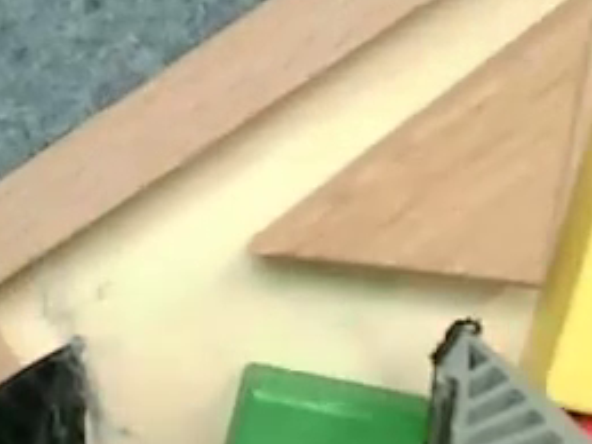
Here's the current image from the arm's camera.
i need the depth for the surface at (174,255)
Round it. Approx. 13cm
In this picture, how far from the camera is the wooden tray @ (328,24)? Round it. Approx. 12cm
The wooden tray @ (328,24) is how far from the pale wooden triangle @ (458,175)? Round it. Approx. 2cm
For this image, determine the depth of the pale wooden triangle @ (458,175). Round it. Approx. 12cm
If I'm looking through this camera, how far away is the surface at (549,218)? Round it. Approx. 13cm
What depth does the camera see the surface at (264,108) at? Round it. Approx. 12cm
